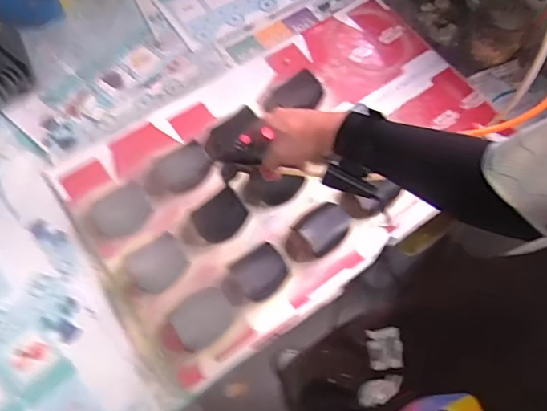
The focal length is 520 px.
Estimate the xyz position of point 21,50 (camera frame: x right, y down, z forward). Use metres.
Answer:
(-0.490, -0.300, 1.013)

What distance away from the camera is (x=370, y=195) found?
0.667 m

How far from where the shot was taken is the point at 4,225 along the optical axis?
0.908 m

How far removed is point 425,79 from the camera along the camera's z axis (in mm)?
1117

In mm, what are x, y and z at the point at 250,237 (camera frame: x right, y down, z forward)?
(-40, 55, 908)

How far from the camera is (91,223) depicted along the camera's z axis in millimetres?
907

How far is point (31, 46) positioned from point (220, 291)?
2.189 feet

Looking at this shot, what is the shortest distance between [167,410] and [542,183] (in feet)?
2.060

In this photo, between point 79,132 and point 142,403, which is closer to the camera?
point 142,403

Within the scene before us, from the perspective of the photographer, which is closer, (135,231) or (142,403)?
(142,403)

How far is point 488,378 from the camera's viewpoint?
0.344 meters

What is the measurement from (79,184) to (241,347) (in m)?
0.413

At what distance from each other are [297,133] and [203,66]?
1.760ft

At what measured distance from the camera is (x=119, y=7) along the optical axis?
1169 mm

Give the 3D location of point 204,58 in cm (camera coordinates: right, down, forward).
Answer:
(-14.6, -31.4, 111.3)

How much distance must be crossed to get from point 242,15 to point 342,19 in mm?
226

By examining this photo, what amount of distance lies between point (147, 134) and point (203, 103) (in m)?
0.130

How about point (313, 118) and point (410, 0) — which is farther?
point (410, 0)

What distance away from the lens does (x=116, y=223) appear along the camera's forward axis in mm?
915

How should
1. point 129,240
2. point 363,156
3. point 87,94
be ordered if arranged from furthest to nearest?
point 87,94 → point 129,240 → point 363,156

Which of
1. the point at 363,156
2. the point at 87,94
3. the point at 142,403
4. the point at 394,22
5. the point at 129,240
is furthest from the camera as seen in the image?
the point at 394,22

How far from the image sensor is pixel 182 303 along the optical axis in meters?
0.830

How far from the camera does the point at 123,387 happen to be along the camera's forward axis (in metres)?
0.799
